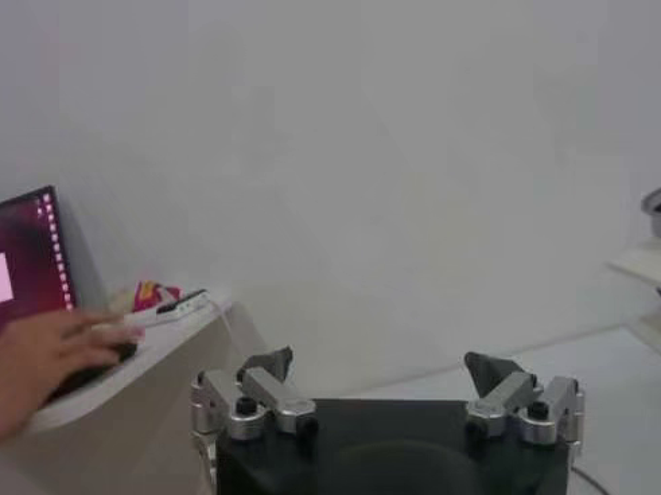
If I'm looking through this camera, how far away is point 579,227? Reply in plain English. Somewhere near 23.4 in.
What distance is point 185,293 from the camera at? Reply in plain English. 28.2 in, roughly.
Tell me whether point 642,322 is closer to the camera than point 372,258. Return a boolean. True
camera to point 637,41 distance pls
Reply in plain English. Maybe 21.2 in.
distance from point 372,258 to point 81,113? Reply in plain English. About 19.4 in, straight-line.
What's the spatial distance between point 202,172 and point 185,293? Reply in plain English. Somewhere around 7.6 in.
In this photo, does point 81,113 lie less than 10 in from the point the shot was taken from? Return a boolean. False
